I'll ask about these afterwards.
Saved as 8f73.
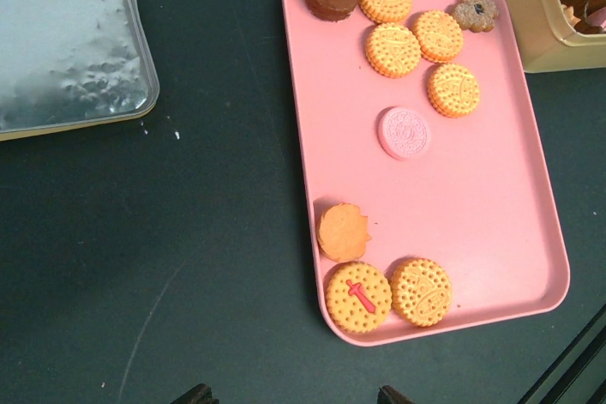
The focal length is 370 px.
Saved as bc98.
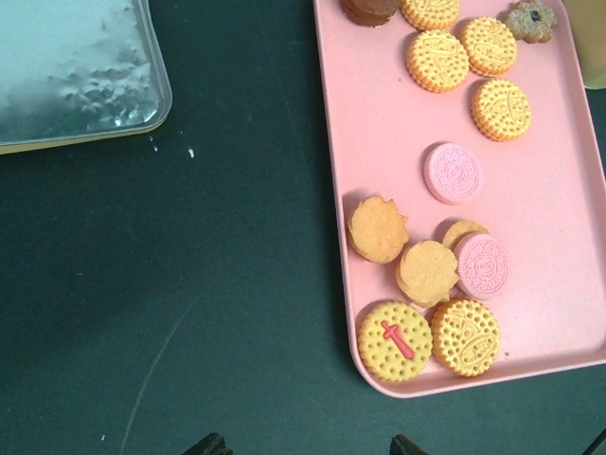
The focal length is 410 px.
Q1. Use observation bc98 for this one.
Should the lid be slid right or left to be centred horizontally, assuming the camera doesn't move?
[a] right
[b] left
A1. a

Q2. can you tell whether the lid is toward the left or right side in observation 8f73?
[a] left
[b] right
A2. a

